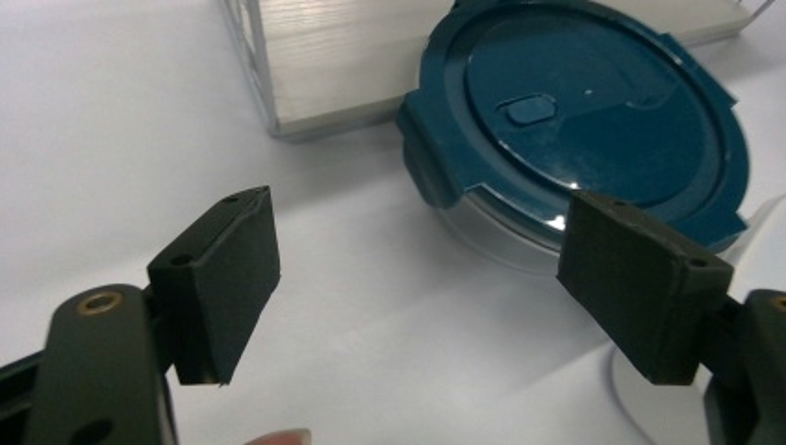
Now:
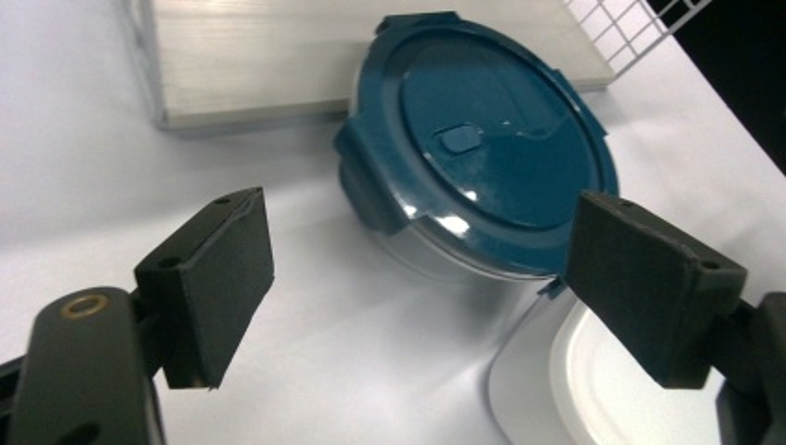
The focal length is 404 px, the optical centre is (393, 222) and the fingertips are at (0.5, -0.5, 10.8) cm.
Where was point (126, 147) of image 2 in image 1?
[246, 157]
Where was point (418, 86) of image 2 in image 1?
[483, 60]
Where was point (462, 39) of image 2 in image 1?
[539, 11]
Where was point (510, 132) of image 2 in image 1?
[594, 101]
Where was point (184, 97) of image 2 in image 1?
[291, 106]
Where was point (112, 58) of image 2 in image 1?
[233, 83]
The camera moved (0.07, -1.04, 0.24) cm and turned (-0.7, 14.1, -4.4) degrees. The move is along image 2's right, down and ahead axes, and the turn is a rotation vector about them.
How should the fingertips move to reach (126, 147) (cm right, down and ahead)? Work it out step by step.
Same point in image 1: (246, 157)
Lens distortion: small
Corrected for the turn = (246, 157) rotated by (0.7, -14.1, 4.4) degrees = (126, 126)
Shift in y = 126 − 147 = -21 px
Pixels from centre = 126 − 222 = -96 px
Depth = (focal length × move down − pixels from centre × move ahead) ÷ shift = (404 × (-1.04) − (-96) × 0.24) ÷ (-21) = (-420.16 − (-23.04)) ÷ (-21) = -397.12 ÷ (-21) = 18.9 cm
Right of the camera = (x − centre x) × depth ÷ focal length = (126 − 393) × 18.9 ÷ 404 = -12.5 cm
Down from the camera = (y − centre y) × depth ÷ focal length = (147 − 222) × 18.9 ÷ 404 = -3.5 cm
Offset = (right, down, depth) − fingertips = (-12.5, -3.5, 18.9) − (0.5, -0.5, 10.8) = (-13.0, -3.0, 8.1) cm
Would the fingertips close on that exact spot? no
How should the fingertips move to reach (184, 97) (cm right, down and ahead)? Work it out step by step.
Same point in image 1: (291, 106)
Lens distortion: small
Corrected for the turn = (291, 106) rotated by (0.7, -14.1, 4.4) degrees = (186, 77)
Shift in y = 77 − 97 = -20 px
Pixels from centre = 77 − 222 = -145 px
Depth = (focal length × move down − pixels from centre × move ahead) ÷ shift = (404 × (-1.04) − (-145) × 0.24) ÷ (-20) = (-420.16 − (-34.8)) ÷ (-20) = -385.36 ÷ (-20) = 19.3 cm
Right of the camera = (x − centre x) × depth ÷ focal length = (184 − 393) × 19.3 ÷ 404 = -10.0 cm
Down from the camera = (y − centre y) × depth ÷ focal length = (97 − 222) × 19.3 ÷ 404 = -6.0 cm
Offset = (right, down, depth) − fingertips = (-10.0, -6.0, 19.3) − (0.5, -0.5, 10.8) = (-10.5, -5.5, 8.5) cm
Would the fingertips close on that exact spot? no
